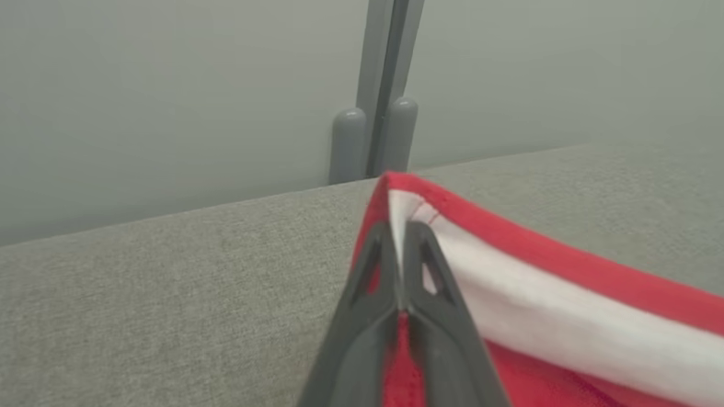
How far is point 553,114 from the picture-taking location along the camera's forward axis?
0.667 meters

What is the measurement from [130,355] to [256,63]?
0.344 m

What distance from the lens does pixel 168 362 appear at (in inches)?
5.82

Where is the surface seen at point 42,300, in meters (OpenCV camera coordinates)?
(-0.108, 0.033, 0.163)

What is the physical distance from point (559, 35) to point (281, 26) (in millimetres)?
367

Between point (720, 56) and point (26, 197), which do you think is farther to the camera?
point (720, 56)

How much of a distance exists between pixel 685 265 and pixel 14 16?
46.6cm

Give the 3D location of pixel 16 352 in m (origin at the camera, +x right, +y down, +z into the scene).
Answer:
(-0.106, 0.046, 0.146)

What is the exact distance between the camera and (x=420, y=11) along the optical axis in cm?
48.0

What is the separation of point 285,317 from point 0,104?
13.99 inches

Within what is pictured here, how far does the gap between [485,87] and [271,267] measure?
483 mm

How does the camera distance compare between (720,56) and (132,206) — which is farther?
(720,56)

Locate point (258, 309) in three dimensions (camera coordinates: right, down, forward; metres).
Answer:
(-0.036, 0.038, 0.167)

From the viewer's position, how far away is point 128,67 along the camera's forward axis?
1.303 ft

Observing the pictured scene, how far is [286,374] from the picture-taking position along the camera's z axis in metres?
0.147

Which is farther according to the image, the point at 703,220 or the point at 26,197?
the point at 26,197

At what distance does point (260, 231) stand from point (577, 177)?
19.0 centimetres

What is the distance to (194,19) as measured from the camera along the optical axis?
15.43 inches

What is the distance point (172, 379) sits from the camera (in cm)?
14.3

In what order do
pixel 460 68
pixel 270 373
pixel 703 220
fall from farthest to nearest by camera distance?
pixel 460 68, pixel 703 220, pixel 270 373

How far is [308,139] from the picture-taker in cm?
52.5

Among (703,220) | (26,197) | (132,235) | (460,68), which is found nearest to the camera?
(132,235)

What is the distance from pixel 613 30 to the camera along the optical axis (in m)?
0.594
